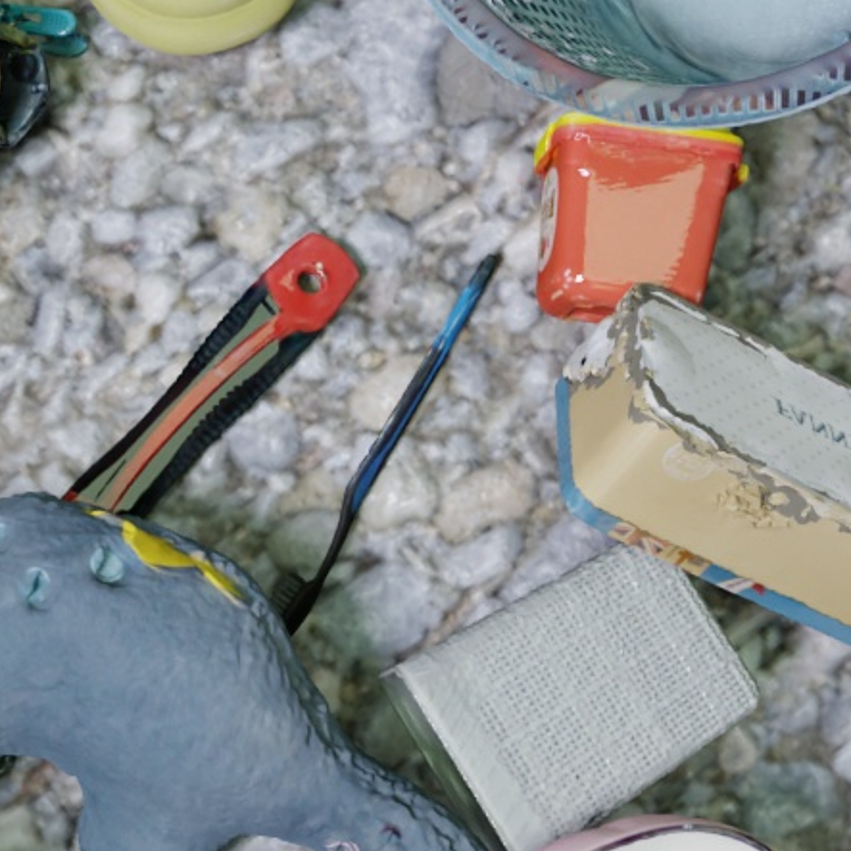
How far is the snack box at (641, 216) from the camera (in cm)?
70.6
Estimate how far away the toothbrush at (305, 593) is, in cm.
72.6
